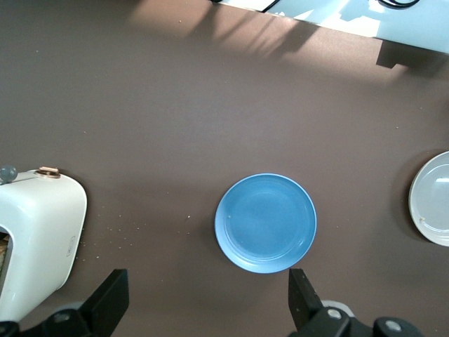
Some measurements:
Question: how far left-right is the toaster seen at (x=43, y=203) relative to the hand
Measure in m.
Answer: 0.257 m left, roughly.

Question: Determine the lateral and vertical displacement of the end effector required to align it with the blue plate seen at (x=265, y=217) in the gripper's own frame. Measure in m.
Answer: The gripper should go 0.087 m right and 0.063 m down.

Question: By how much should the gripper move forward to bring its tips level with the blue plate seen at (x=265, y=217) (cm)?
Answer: Roughly 37.8 cm.

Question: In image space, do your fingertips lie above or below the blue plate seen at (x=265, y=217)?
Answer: The fingertips appear below the blue plate seen at (x=265, y=217) in the camera image.

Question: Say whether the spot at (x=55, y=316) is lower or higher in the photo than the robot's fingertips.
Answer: The spot at (x=55, y=316) is lower in the photo.

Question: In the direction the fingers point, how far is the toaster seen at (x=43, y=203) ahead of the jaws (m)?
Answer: About 0.227 m, forward only.

